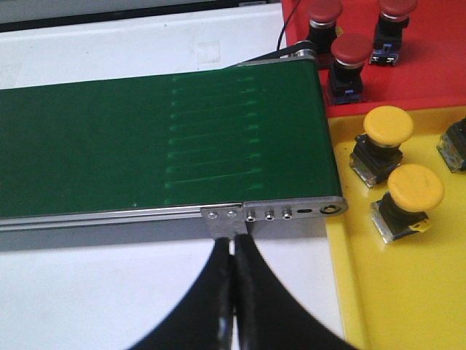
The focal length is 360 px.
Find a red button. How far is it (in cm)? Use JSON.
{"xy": [322, 11], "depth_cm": 37.1}
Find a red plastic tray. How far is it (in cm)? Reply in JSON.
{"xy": [427, 79], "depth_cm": 40.6}
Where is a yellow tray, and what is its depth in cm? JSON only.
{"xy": [402, 288], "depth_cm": 29.9}
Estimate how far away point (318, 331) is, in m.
0.06
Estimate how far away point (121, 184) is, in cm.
30.1
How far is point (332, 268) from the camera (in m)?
0.32
